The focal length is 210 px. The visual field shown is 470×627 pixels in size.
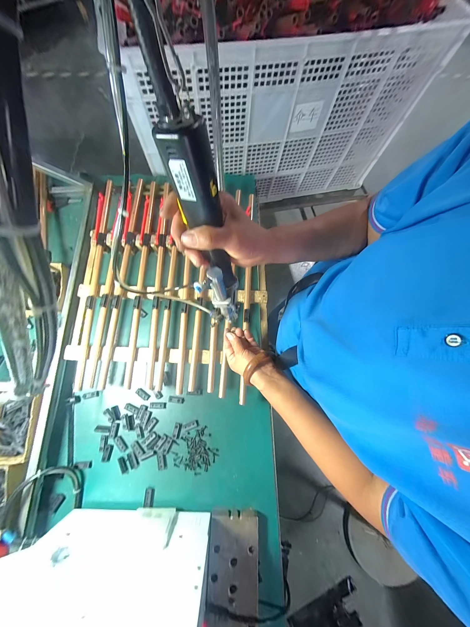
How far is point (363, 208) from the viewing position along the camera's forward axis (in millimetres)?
321

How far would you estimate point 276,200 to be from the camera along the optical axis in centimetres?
109.0

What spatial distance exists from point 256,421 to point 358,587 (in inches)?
57.92

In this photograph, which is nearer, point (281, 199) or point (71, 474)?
point (71, 474)

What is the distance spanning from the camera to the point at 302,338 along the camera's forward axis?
0.33 meters

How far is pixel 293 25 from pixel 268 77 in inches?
5.27

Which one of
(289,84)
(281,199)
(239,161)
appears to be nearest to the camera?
(289,84)

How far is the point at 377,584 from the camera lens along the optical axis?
1.13 meters

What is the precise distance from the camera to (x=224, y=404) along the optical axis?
0.53 meters

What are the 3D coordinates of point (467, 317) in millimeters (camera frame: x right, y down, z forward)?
(179, 3, 160)

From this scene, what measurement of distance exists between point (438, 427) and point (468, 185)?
0.20m

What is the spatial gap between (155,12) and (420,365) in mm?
290

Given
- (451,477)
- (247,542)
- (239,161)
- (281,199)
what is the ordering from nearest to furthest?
(451,477) < (247,542) < (239,161) < (281,199)

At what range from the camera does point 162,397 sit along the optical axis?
1.745ft

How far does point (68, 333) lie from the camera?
0.54 metres

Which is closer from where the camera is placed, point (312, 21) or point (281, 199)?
point (312, 21)

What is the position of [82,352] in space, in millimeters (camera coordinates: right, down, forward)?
(-376, 95, 512)

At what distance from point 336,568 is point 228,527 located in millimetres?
1293

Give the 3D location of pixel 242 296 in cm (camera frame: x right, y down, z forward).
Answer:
(2.1, -4.5, 55.9)

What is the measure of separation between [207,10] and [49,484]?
84.3cm

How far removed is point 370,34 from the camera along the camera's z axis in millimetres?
538

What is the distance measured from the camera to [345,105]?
708mm

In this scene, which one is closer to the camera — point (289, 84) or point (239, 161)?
point (289, 84)
